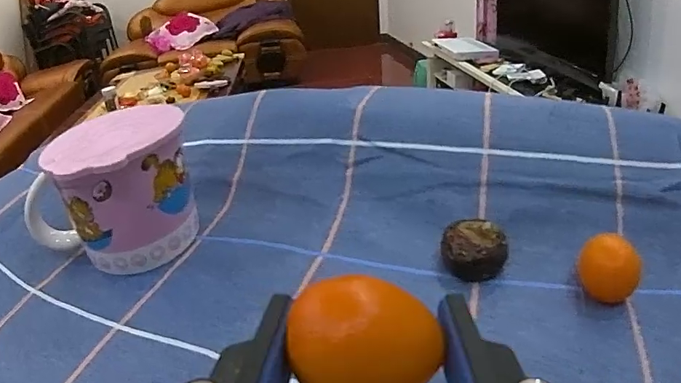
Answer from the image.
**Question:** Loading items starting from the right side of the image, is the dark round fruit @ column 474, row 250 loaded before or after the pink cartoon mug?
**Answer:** Before.

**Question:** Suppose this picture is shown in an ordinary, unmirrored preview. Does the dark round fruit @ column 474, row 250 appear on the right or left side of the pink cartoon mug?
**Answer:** Right.

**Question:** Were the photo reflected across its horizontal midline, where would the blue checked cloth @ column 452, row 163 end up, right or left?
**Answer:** Right.

